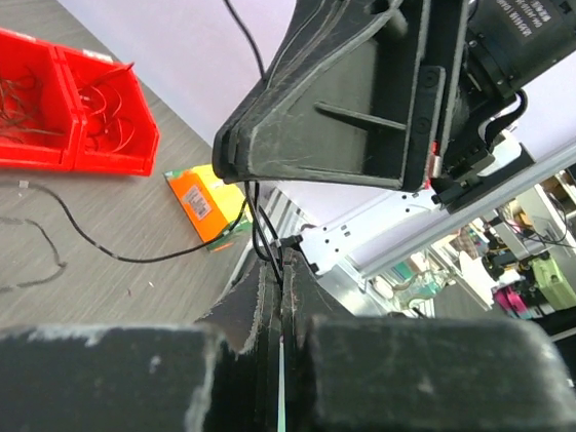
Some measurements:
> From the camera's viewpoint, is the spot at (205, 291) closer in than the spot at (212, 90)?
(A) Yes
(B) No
(A)
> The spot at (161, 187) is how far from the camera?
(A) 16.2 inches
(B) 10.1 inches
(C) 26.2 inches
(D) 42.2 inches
(C)
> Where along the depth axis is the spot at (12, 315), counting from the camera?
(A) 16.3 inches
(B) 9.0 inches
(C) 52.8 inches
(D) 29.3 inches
(A)
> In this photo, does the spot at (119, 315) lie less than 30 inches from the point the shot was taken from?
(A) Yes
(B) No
(A)
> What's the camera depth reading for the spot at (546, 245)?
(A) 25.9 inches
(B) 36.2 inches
(B)
